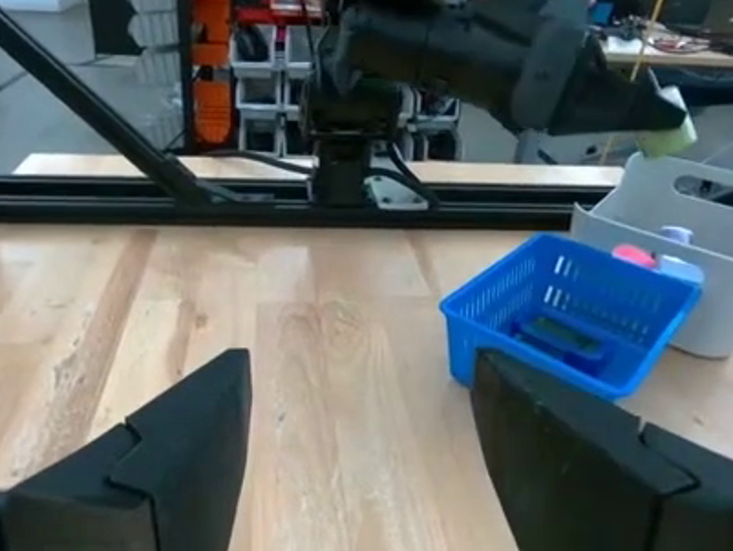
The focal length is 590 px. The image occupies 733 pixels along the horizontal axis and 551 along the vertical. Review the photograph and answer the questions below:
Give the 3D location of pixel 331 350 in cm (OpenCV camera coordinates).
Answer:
(-2.5, 5.1, 40.5)

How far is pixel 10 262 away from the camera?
45.7 cm

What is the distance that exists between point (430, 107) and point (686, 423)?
6.244 ft

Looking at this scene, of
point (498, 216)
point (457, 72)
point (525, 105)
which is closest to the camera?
point (525, 105)

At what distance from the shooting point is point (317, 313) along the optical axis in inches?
17.38

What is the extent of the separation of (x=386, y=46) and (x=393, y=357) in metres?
0.203

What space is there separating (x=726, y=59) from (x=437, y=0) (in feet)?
7.432

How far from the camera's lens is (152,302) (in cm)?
43.0

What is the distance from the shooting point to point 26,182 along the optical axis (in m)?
0.547

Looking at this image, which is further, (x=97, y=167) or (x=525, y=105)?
(x=97, y=167)

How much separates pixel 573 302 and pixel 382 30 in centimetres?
24.5

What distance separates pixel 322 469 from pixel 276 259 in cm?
22.9

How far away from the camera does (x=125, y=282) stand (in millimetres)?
448

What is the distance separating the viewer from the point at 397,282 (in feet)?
1.606

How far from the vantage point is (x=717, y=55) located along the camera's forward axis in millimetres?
2221

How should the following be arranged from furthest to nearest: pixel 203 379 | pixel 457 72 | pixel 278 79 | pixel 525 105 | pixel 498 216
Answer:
pixel 278 79 → pixel 498 216 → pixel 457 72 → pixel 525 105 → pixel 203 379

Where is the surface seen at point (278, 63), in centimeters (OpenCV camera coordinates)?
(-32.6, -77.8, 213.5)

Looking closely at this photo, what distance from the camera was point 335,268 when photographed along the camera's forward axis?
19.68 inches

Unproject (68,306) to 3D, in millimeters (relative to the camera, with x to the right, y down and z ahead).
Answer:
(-220, 23, 414)

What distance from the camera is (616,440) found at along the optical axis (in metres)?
0.072

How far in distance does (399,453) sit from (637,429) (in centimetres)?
27.0

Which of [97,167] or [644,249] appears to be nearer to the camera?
[644,249]

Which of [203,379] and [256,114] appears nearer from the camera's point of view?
[203,379]
